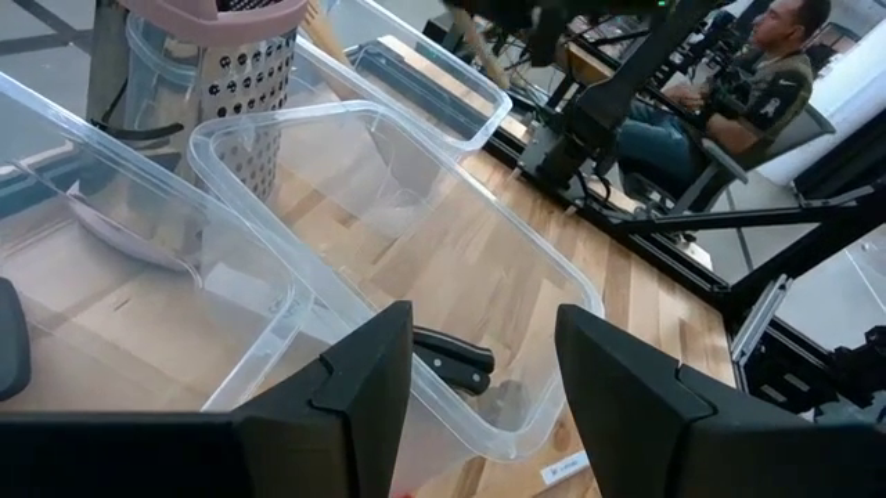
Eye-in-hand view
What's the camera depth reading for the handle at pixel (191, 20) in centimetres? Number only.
23.7
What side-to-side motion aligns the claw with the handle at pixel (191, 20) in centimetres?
left by 14.7
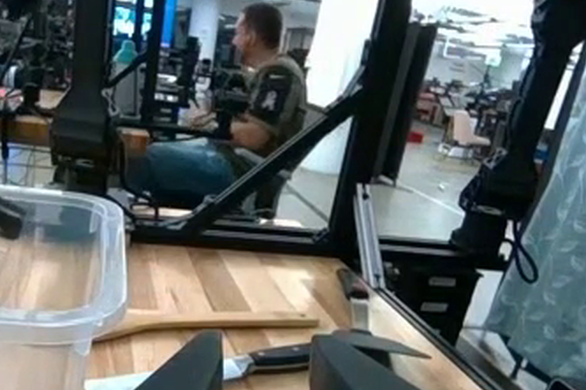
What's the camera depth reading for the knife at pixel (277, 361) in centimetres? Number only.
50.0
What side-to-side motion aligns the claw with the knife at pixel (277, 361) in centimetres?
right by 3.8
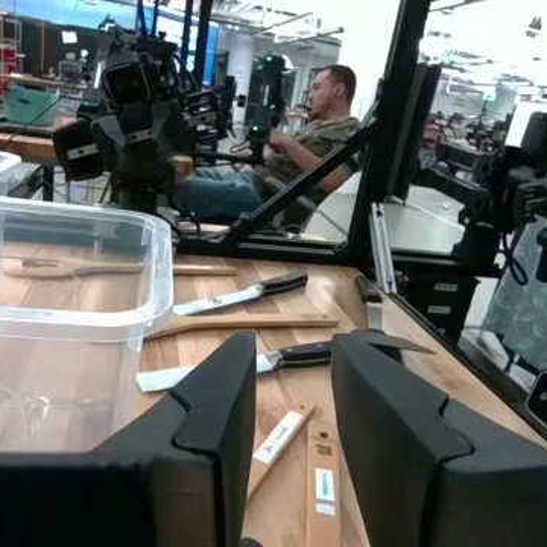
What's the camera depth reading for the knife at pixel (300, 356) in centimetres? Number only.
51.1
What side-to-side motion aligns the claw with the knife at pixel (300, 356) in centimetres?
right by 3.6
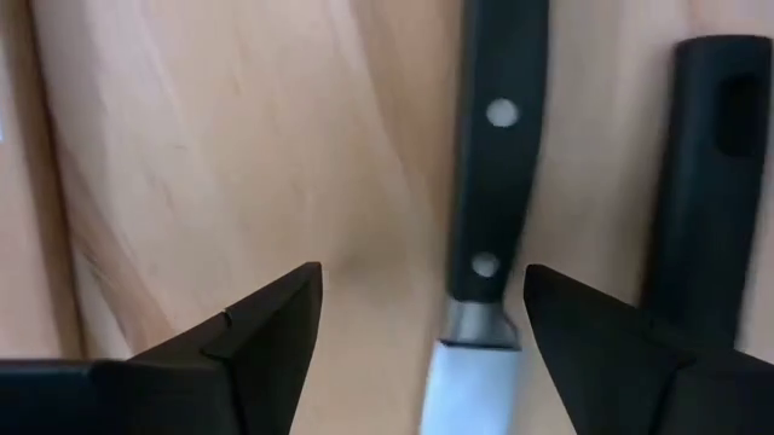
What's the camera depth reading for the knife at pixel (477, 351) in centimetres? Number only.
10.8
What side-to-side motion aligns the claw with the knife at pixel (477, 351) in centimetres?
right by 1.4
